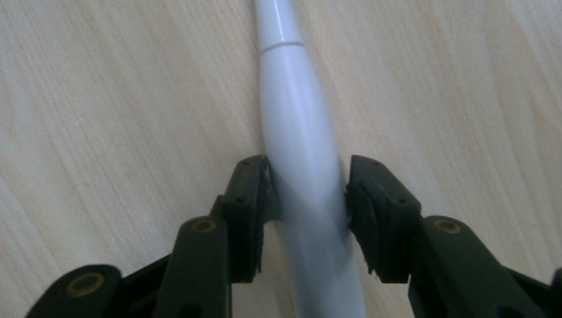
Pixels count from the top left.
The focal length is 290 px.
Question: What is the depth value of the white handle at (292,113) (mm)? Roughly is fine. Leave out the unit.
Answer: 88

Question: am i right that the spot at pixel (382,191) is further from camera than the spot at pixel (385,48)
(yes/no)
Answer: no

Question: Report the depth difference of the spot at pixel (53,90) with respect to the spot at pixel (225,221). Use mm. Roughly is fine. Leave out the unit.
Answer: 41

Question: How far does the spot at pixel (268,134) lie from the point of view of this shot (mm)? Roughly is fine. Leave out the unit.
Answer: 92

